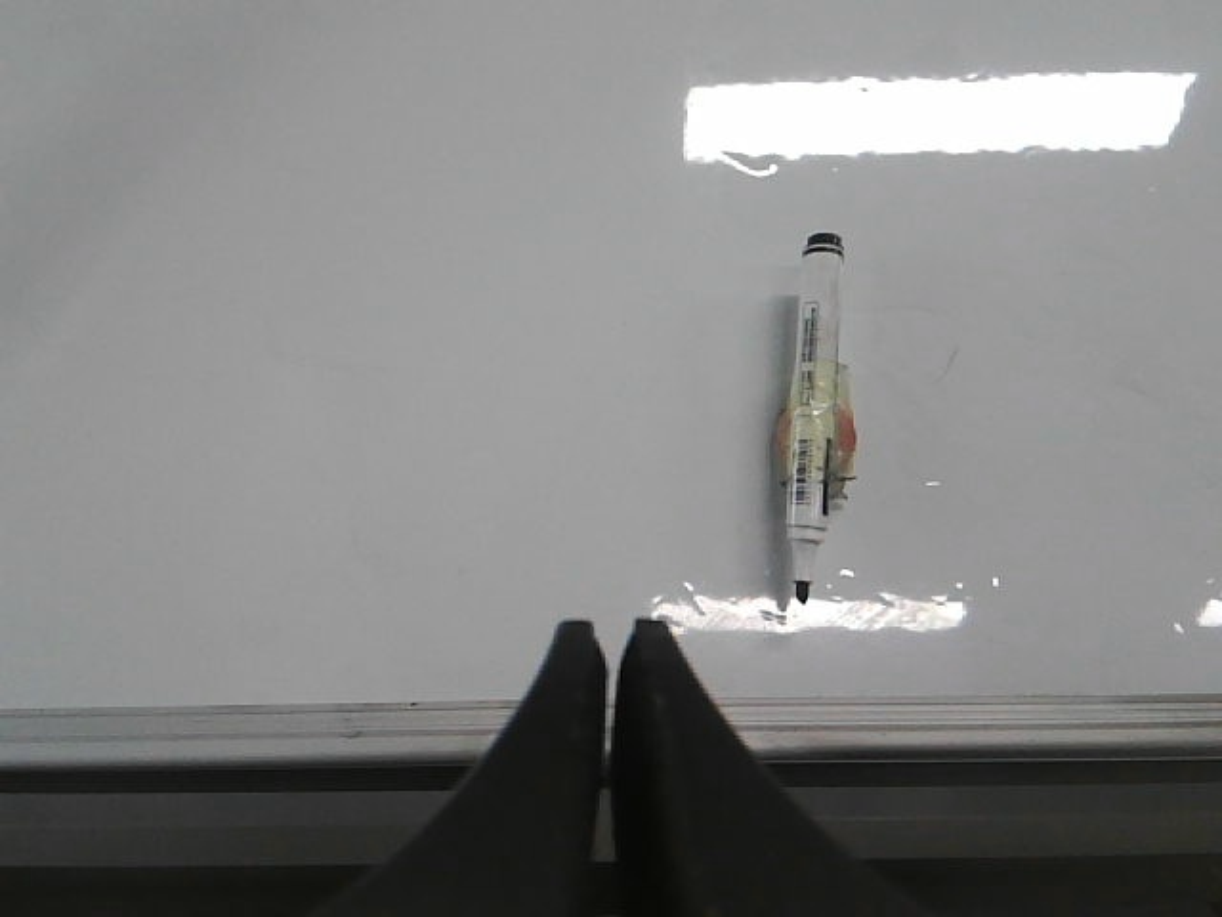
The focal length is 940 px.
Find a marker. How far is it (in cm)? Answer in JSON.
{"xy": [812, 488], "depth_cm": 33.1}
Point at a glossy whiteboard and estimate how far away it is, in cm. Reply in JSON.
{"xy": [396, 335], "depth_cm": 36.8}
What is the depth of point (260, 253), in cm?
37.8
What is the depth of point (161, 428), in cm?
35.6
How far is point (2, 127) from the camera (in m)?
0.393
